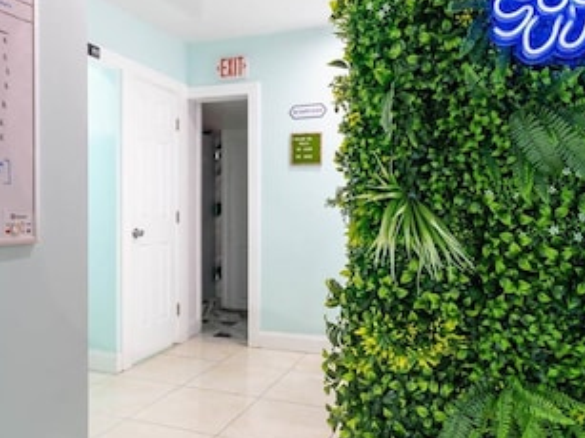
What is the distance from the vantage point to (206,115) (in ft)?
18.6

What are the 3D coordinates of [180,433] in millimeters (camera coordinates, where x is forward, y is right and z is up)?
(2681, -635, -1201)

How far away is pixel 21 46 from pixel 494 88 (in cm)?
136

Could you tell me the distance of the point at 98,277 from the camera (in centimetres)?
361

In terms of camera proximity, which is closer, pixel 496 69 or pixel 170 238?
pixel 496 69

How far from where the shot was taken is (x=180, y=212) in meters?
4.32

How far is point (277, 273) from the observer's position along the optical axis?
4.19 meters

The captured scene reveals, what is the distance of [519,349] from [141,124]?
3.38m

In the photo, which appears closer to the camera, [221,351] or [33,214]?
[33,214]

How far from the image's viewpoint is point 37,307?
60.8 inches

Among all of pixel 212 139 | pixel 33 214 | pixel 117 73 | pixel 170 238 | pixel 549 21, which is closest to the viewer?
pixel 549 21

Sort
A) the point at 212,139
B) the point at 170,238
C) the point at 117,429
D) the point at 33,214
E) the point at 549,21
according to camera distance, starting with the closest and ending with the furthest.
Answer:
the point at 549,21, the point at 33,214, the point at 117,429, the point at 170,238, the point at 212,139

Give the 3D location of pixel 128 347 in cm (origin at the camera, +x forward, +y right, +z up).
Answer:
(365, -126, -98)

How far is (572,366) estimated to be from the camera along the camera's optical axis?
104cm

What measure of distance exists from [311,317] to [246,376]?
0.81 metres

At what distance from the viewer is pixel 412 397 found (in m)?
1.16

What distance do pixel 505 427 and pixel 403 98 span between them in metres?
0.76

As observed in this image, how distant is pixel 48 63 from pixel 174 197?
2699 mm

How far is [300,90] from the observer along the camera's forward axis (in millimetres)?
4045

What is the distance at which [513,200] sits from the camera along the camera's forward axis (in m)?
1.07

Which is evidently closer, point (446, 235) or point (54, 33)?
point (446, 235)

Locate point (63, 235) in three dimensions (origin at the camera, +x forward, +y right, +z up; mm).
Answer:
(1649, -797, -54)

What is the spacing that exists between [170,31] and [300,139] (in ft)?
4.65
